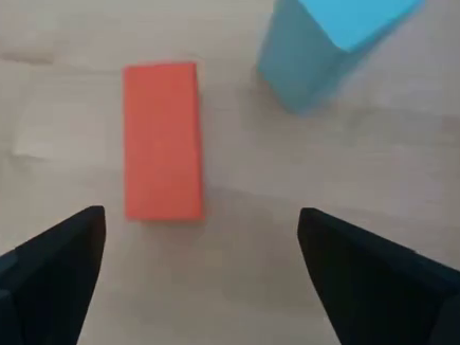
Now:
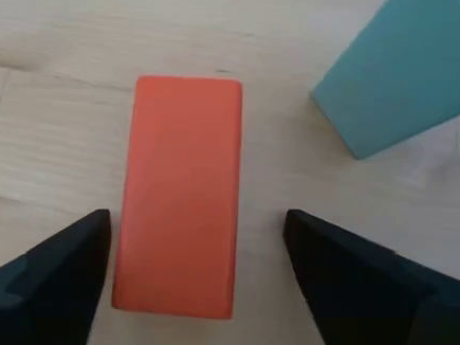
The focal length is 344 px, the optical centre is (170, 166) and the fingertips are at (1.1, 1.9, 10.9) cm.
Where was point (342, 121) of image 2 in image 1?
[277, 85]
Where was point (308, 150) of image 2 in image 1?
[257, 109]
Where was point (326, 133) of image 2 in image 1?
[270, 96]
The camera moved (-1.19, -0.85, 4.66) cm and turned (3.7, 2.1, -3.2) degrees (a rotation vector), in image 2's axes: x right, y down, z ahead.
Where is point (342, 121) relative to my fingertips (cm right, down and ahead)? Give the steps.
In image 1: (277, 85)
Lens distortion: small
Corrected for the turn = (277, 85) rotated by (-3.7, -2.1, 3.2) degrees = (266, 114)
Disparity in x = 266 - 342 = -76 px
Pixels from centre = 266 - 170 = 96 px
Depth = (focal length * move right - pixels from centre * move ahead) / disparity = (344 * (-1.19) - 96 * 4.66) / (-76) = (-409.36 - 447.36) / (-76) = -856.72 / (-76) = 11.3 cm
Right of the camera = (x - centre x) * depth / focal length = (342 - 170) * 11.3 / 344 = 5.7 cm
Down from the camera = (y - centre y) * depth / focal length = (121 - 166) * 11.3 / 344 = -1.5 cm
Offset = (right, down, depth) - fingertips = (5.7, -1.5, 11.3) - (1.1, 1.9, 10.9) = (4.6, -3.4, 0.4) cm
Would the fingertips close on that exact spot? no
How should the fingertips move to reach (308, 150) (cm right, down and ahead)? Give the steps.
In image 1: (257, 109)
Lens distortion: small
Corrected for the turn = (257, 109) rotated by (-3.7, -2.1, 3.2) degrees = (245, 136)
Disparity in x = 245 - 308 = -63 px
Pixels from centre = 245 - 170 = 75 px
Depth = (focal length * move right - pixels from centre * move ahead) / disparity = (344 * (-1.19) - 75 * 4.66) / (-63) = (-409.36 - 349.5) / (-63) = -758.86 / (-63) = 12.0 cm
Right of the camera = (x - centre x) * depth / focal length = (308 - 170) * 12.0 / 344 = 4.8 cm
Down from the camera = (y - centre y) * depth / focal length = (150 - 166) * 12.0 / 344 = -0.6 cm
Offset = (right, down, depth) - fingertips = (4.8, -0.6, 12.0) - (1.1, 1.9, 10.9) = (3.7, -2.5, 1.1) cm
Would the fingertips close on that exact spot? no
